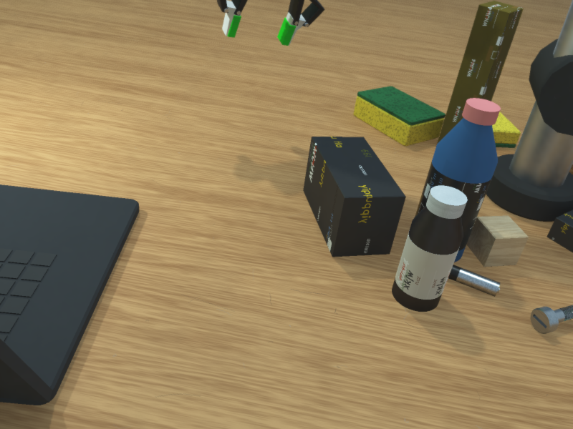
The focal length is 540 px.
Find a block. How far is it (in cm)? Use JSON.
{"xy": [497, 241], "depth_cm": 53.0}
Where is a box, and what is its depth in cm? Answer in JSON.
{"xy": [352, 196], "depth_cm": 49.6}
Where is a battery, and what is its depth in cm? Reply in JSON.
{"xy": [474, 280], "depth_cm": 51.1}
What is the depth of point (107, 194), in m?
0.578
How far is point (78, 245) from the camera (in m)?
0.486
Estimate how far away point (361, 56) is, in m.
1.078
